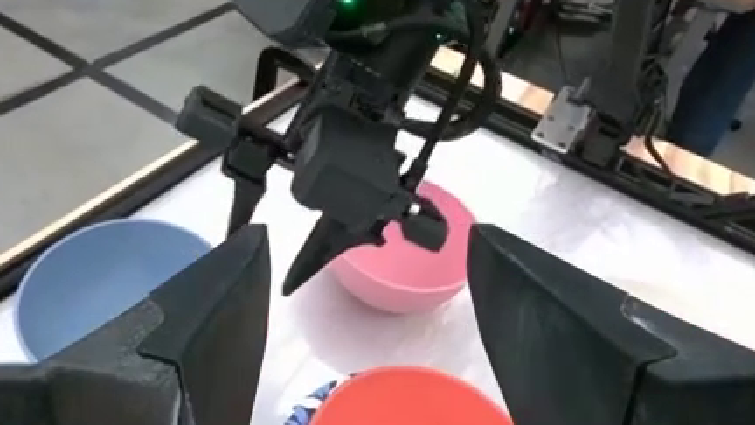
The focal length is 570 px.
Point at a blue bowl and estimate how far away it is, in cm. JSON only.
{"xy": [107, 264], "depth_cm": 47.7}
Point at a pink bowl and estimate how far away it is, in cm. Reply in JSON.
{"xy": [409, 271], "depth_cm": 55.4}
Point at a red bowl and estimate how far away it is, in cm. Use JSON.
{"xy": [402, 417], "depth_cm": 38.4}
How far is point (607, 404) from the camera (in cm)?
6.4
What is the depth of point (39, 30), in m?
2.803
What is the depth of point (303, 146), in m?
0.332
